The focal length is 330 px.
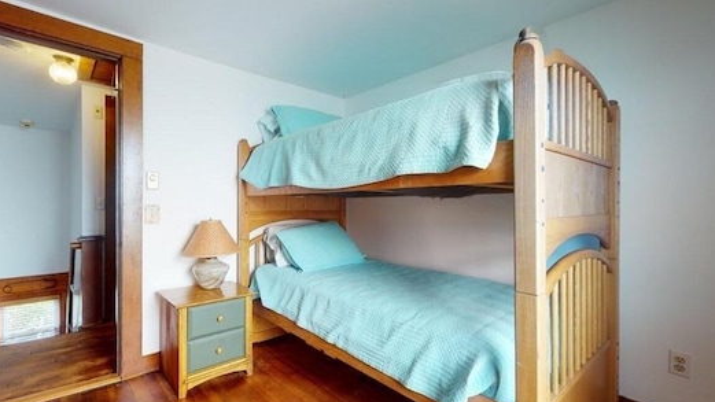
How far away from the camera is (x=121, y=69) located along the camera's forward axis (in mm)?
1879

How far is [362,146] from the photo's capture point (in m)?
1.51

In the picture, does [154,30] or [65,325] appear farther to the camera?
[65,325]

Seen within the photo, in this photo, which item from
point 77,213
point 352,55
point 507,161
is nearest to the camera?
point 507,161

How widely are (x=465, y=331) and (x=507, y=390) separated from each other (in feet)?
0.69

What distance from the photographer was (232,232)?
2.40 metres

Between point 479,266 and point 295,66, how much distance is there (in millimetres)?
1932

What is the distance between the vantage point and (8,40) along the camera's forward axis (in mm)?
1877

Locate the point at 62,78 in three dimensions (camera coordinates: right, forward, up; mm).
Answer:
(-2182, 2203, 899)

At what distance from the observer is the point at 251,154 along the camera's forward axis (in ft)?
7.77

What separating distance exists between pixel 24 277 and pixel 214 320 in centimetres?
422

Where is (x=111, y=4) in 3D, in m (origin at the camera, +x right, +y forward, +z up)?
(-1.28, 1.58, 1.02)

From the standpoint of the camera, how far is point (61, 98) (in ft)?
9.99

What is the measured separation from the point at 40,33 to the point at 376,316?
7.37 feet

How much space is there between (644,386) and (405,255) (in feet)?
4.76

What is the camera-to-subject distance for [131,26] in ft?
5.87

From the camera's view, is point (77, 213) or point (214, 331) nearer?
point (214, 331)

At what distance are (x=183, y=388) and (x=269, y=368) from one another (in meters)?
0.55

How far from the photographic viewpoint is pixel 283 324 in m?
2.05

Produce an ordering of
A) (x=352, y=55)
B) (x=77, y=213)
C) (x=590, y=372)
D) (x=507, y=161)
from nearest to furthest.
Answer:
1. (x=507, y=161)
2. (x=590, y=372)
3. (x=352, y=55)
4. (x=77, y=213)

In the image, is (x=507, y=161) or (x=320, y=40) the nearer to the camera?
(x=507, y=161)

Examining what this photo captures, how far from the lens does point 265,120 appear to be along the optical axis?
2.54 metres

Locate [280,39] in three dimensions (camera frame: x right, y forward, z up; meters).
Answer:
(-0.50, 2.02, 1.02)
